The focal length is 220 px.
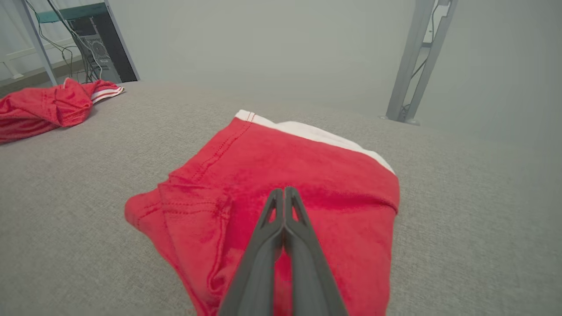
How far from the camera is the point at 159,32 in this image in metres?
0.706

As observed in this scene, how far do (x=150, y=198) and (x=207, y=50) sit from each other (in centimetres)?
68.6

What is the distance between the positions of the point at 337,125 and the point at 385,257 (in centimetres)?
20.7

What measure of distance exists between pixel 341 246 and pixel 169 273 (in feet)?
0.375

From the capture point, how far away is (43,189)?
0.214 metres

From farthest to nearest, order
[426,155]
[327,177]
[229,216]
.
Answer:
[426,155] > [327,177] > [229,216]

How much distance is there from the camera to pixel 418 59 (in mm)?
477

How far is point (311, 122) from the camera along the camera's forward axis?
300 mm

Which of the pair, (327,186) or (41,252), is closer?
(327,186)

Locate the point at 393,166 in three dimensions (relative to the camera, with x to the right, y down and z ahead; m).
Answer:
(0.114, -0.008, 0.217)

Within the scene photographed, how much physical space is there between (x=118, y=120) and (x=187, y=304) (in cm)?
30.9

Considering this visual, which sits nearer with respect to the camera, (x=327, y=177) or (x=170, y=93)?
(x=327, y=177)

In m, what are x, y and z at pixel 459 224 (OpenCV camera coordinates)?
(0.137, 0.037, 0.161)

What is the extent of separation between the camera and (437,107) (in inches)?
20.34

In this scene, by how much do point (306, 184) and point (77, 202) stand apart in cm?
21.3

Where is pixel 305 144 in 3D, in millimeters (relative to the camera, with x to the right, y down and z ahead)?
(20, -24, 171)

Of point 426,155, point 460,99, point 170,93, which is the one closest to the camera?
point 426,155

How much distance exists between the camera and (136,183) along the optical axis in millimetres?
209

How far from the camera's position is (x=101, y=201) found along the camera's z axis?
19.5cm

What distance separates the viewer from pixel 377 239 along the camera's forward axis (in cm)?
12.3

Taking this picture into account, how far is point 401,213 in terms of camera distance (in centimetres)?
17.0

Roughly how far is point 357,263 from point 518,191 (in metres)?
0.199

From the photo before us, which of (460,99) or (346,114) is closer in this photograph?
(346,114)
